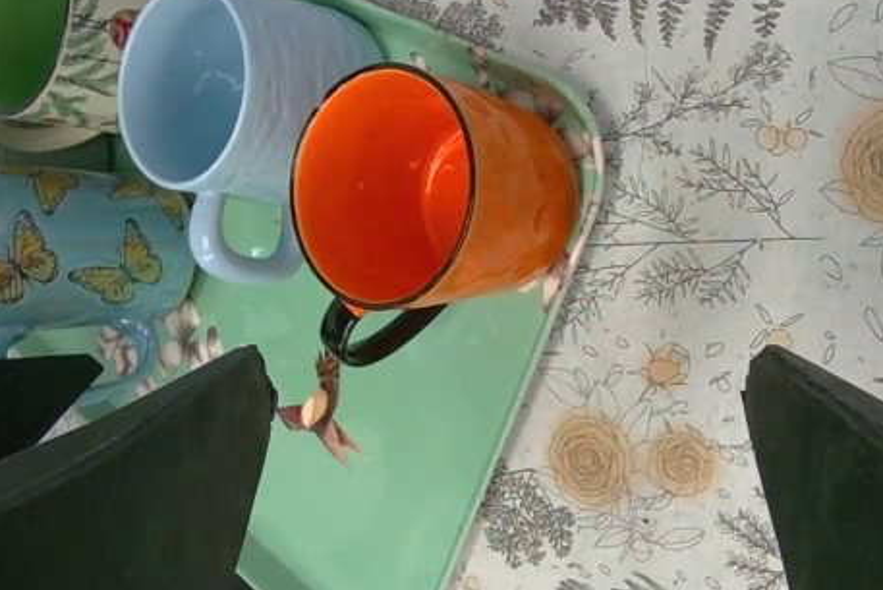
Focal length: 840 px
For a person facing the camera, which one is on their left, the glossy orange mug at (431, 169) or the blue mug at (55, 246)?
The glossy orange mug.

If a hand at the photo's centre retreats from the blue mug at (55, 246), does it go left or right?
Right.

